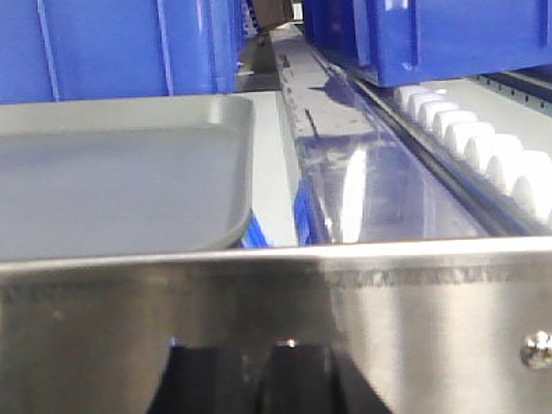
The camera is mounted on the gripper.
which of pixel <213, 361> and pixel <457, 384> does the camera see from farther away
pixel <457, 384>

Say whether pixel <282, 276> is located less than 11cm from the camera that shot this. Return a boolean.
false

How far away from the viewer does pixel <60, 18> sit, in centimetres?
39

